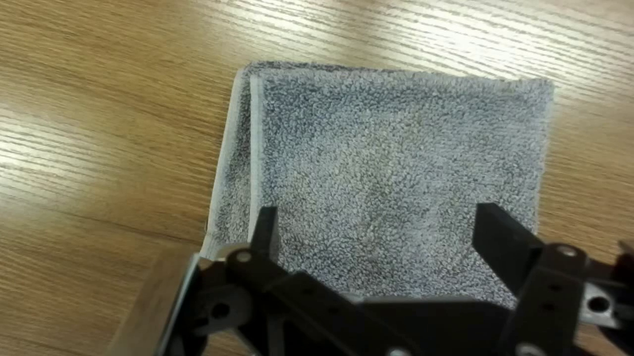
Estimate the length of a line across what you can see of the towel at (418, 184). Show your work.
Actual size: about 17.9 cm
Edges: (249, 173), (537, 193)
Size in the image = sqrt((537 - 249)^2 + (193 - 173)^2) = 289 px
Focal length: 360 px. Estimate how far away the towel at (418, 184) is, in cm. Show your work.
Depth = focal length * actual size / size in the image = 360 * 17.9 / 289 = 22.3 cm
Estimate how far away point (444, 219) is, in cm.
22.8
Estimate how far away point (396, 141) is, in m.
0.22
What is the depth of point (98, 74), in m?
0.24
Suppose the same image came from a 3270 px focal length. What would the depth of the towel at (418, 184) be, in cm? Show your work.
Depth = focal length * actual size / size in the image = 3270 * 17.9 / 289 = 202.5 cm
